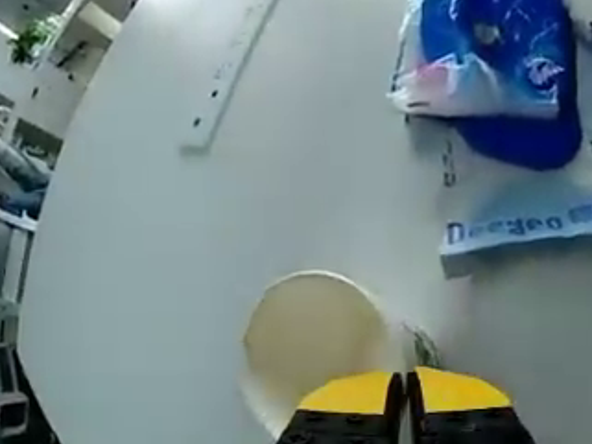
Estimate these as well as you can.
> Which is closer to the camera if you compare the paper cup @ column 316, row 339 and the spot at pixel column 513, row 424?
The spot at pixel column 513, row 424
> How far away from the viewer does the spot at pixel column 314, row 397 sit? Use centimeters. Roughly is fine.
About 10 centimeters
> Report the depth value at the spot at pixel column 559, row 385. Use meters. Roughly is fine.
About 0.14 meters
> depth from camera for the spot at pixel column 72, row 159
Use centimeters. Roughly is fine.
About 66 centimeters
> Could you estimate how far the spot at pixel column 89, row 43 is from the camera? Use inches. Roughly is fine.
About 143 inches
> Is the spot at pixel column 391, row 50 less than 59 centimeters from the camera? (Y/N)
Y
